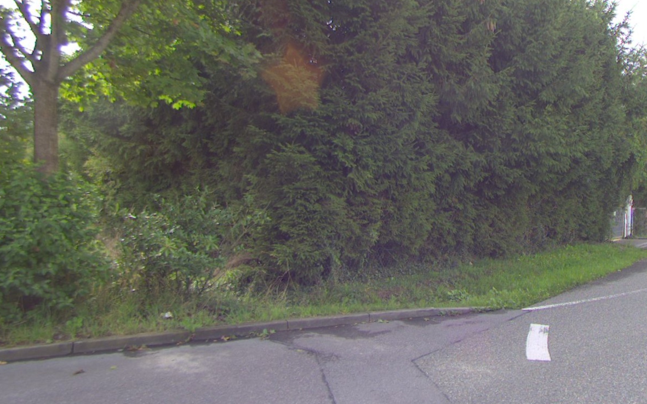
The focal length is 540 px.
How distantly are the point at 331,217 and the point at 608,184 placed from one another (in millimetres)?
13849

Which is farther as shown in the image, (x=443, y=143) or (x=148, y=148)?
(x=148, y=148)

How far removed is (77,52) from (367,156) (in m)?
3.71

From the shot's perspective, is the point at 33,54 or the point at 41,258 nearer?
the point at 41,258

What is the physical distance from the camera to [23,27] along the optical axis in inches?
247

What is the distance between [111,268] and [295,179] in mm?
2413

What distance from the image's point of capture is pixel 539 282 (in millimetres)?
8692

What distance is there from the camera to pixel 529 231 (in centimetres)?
1324

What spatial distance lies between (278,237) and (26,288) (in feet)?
10.6

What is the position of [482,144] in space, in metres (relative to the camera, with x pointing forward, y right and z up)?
(10.05, 3.06, 1.06)

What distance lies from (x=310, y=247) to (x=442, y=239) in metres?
3.51

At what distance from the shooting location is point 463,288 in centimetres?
868

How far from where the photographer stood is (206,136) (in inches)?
403

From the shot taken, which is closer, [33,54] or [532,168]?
[33,54]

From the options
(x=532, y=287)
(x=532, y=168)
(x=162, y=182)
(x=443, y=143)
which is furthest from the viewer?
(x=162, y=182)

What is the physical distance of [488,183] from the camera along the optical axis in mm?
10409

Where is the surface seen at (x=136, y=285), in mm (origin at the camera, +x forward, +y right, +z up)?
(6475, -2074, -903)

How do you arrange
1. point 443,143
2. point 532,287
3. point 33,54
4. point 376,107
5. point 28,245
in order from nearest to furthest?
point 28,245 < point 33,54 < point 376,107 < point 532,287 < point 443,143

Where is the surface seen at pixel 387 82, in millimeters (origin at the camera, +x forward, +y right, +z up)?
(7920, 946, 1693)

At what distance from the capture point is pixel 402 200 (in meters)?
8.41

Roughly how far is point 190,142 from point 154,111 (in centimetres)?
160

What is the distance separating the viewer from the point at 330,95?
7284mm

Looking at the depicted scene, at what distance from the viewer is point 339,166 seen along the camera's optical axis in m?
8.05
